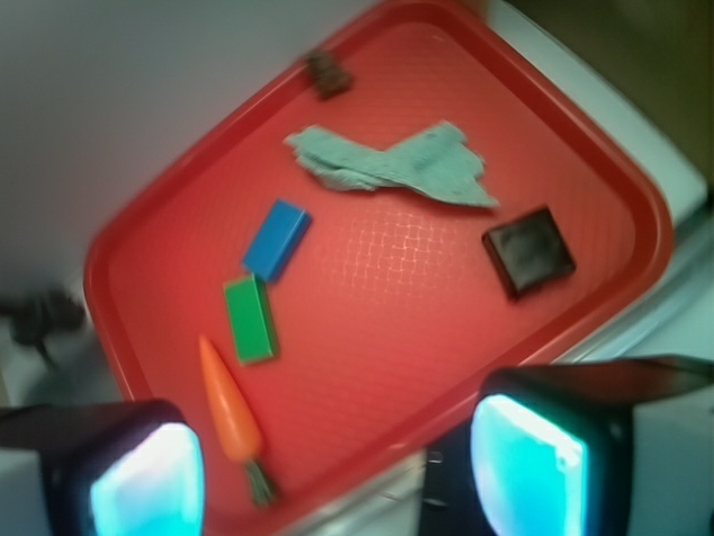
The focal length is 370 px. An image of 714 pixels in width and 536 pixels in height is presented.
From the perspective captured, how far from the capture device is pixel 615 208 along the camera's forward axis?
9.93 inches

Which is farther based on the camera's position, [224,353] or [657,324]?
[224,353]

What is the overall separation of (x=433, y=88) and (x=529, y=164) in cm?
9.9

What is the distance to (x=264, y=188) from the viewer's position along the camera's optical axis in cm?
31.2

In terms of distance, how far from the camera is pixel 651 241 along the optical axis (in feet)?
0.77

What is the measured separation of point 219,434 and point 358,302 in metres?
0.14

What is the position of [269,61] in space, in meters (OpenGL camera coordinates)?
(-0.075, 0.178, -0.313)

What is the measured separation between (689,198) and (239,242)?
0.34m

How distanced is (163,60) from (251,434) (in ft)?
0.95

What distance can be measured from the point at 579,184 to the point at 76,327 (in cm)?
45.3

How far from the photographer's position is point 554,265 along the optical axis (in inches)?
9.12

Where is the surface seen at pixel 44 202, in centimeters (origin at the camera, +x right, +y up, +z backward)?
(-27.6, 5.9, -29.9)

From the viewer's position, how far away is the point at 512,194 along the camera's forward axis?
267 mm

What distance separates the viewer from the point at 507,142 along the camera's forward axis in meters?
0.28

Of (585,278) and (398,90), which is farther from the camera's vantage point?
(398,90)

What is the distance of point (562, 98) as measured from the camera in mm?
263

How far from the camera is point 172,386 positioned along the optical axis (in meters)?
0.30

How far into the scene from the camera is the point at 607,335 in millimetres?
228

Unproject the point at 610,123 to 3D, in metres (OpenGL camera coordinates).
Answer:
(0.187, 0.106, -0.267)

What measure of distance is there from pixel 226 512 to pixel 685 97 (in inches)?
17.07
